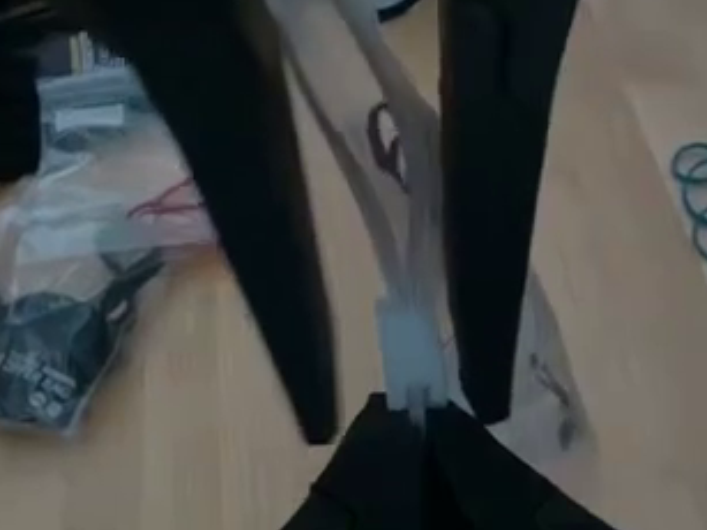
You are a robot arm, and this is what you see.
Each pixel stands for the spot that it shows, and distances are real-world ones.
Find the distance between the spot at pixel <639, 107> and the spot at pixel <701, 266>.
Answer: ~11.2 cm
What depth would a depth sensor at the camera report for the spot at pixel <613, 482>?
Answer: ~33.3 cm
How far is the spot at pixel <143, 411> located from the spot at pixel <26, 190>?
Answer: ~18.6 cm
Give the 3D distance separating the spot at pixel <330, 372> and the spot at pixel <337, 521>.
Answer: ~3.1 cm
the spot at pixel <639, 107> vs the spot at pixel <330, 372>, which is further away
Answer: the spot at pixel <639, 107>
